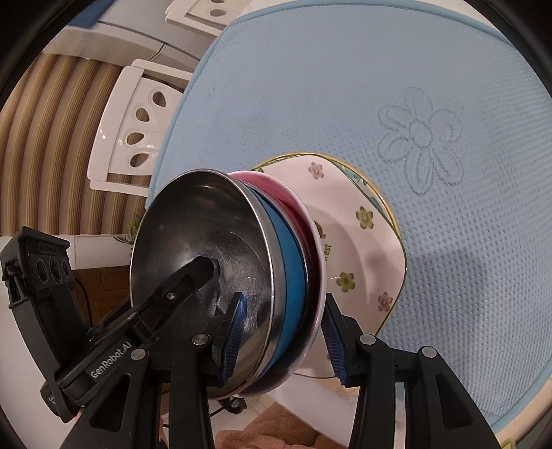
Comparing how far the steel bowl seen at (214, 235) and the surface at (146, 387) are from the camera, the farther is the steel bowl seen at (214, 235).
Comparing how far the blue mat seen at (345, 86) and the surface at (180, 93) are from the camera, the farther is the surface at (180, 93).
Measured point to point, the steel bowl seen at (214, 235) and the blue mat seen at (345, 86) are 17.5 centimeters apart.
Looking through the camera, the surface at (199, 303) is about 14.2 centimeters away.
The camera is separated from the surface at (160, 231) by 13.6 centimeters.
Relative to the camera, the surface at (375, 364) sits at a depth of 5.8 centimeters.
